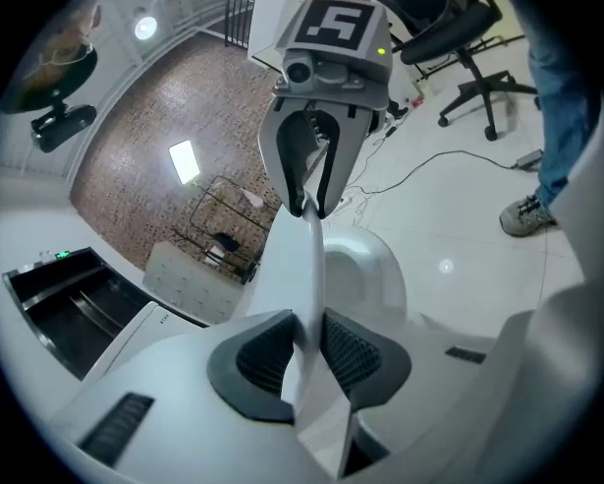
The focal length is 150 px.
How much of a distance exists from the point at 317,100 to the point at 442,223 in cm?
65.8

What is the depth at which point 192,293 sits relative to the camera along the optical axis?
7.489 ft

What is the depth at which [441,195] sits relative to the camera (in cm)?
49.3

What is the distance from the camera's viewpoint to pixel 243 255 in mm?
2841

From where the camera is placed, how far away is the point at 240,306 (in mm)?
2412

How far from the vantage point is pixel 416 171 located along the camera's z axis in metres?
0.658

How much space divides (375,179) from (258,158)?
2.502m

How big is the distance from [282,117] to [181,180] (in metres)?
1.744

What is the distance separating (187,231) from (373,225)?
309.8 cm

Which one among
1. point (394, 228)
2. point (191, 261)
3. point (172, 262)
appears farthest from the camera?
point (191, 261)

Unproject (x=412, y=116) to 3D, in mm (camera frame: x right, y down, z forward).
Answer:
(968, -1084, 850)

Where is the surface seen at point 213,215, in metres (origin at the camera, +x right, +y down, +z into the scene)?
(-1.692, -0.485, 2.574)

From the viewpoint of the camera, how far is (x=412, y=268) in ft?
1.644

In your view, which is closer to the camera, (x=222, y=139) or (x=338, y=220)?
(x=338, y=220)

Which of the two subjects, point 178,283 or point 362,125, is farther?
point 178,283

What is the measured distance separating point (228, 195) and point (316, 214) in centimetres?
297.4

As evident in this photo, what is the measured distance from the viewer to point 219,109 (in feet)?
7.151

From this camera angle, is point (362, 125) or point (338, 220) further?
point (338, 220)

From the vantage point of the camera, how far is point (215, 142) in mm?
2319

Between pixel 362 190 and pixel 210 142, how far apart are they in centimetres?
300.7

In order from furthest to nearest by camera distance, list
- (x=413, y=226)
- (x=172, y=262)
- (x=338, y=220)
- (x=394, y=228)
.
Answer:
(x=172, y=262) → (x=338, y=220) → (x=394, y=228) → (x=413, y=226)

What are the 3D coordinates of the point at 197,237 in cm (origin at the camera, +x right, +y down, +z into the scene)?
(-201.0, -6.9, 253.6)

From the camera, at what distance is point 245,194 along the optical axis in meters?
2.436
